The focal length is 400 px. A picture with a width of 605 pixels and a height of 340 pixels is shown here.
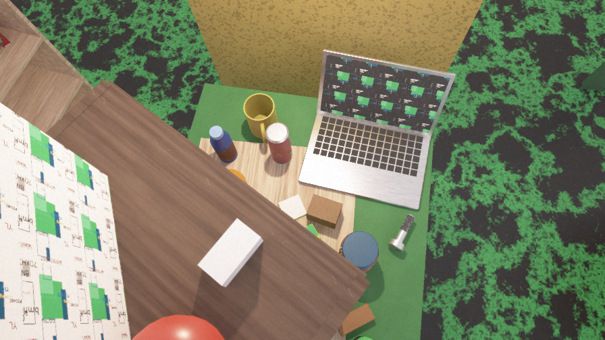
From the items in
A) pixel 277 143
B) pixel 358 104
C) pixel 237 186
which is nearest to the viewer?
pixel 237 186

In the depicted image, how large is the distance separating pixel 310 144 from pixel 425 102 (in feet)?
0.976

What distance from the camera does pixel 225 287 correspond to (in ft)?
1.111

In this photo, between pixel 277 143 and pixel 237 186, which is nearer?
pixel 237 186

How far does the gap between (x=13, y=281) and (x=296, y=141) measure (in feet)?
2.780

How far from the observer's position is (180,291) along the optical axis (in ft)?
1.112

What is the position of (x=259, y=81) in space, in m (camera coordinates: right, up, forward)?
(-0.134, 0.277, 1.239)

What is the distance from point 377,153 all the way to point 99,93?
0.714m

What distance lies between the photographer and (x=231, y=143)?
0.965 m

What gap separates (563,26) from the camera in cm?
218.2

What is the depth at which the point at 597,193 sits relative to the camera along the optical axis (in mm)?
1841

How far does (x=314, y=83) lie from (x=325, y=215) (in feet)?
1.528

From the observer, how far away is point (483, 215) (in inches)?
71.87

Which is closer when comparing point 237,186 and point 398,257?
point 237,186

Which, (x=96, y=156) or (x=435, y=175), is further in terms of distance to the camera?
(x=435, y=175)

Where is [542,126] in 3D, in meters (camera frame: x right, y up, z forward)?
(1.193, 0.216, 1.973)

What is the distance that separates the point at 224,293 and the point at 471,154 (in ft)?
6.029

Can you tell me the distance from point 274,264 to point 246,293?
0.034 meters

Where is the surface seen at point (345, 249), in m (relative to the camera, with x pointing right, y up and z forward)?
(0.090, -0.168, 0.834)

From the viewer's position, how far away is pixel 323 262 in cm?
34.3

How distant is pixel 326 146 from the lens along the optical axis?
101.6 cm

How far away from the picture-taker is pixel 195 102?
2.104 m

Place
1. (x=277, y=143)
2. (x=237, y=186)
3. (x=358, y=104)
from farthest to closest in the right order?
(x=358, y=104)
(x=277, y=143)
(x=237, y=186)
